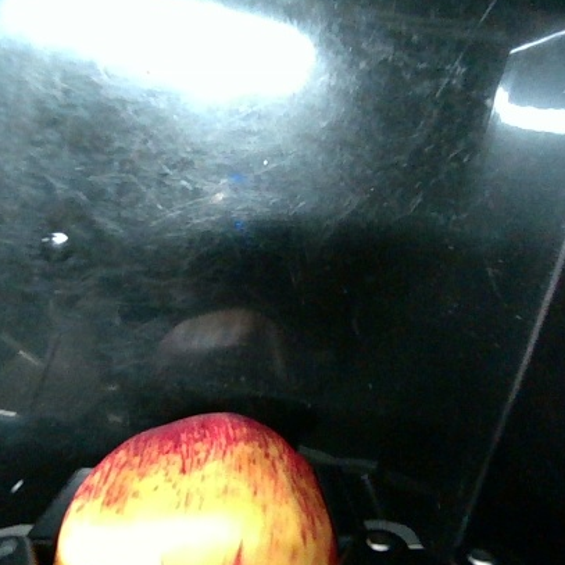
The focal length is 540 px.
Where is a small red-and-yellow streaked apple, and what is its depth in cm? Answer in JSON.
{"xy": [195, 517], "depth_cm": 10.5}
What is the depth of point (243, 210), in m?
0.159
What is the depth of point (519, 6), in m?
0.143
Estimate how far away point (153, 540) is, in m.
0.102
